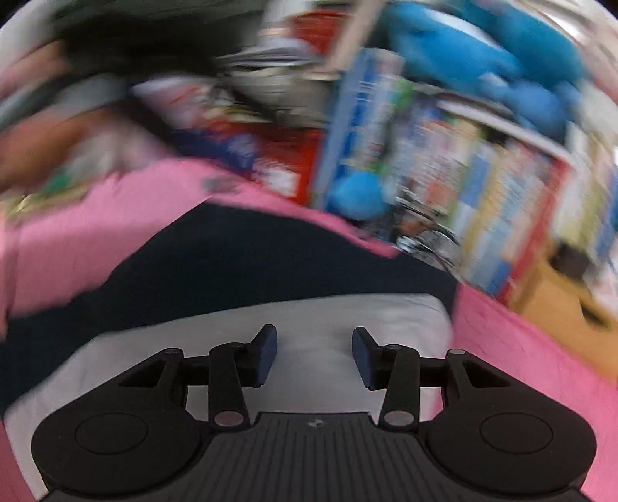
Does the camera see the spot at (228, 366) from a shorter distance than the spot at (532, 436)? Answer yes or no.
no
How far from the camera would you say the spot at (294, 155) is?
45.3 centimetres
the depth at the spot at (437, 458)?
4.3 centimetres
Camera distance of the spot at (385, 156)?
39.8 centimetres
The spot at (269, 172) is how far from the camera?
49.9 centimetres
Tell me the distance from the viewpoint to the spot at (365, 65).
34.2 centimetres
